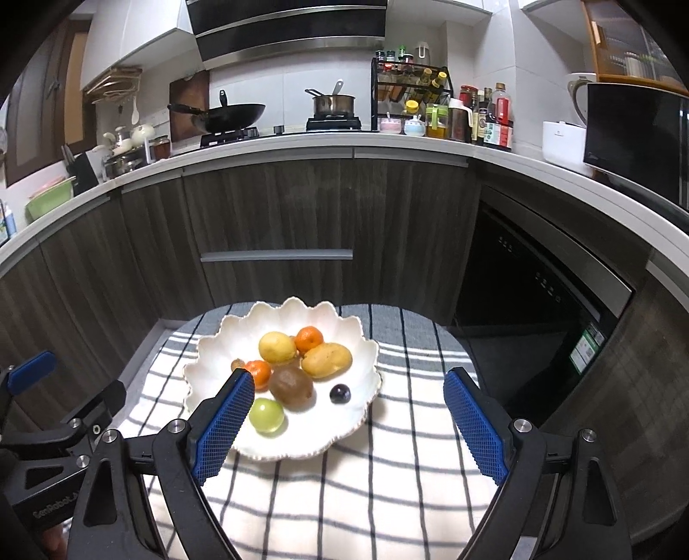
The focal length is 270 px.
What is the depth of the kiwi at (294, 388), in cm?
36.8
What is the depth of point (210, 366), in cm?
37.2
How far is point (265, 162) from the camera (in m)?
0.722
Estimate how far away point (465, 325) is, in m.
0.883
